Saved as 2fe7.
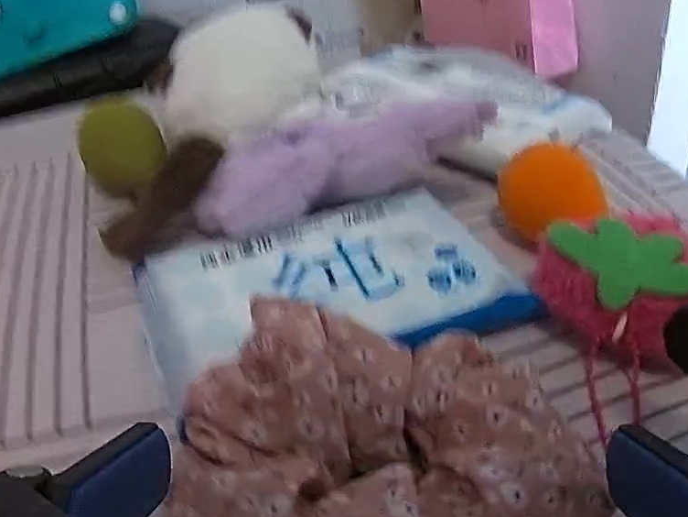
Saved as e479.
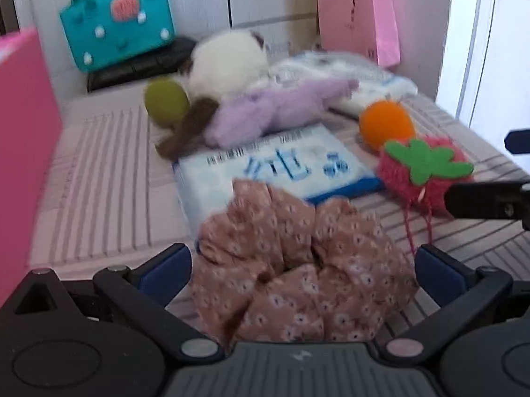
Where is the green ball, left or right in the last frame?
left

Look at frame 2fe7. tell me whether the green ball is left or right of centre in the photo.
left

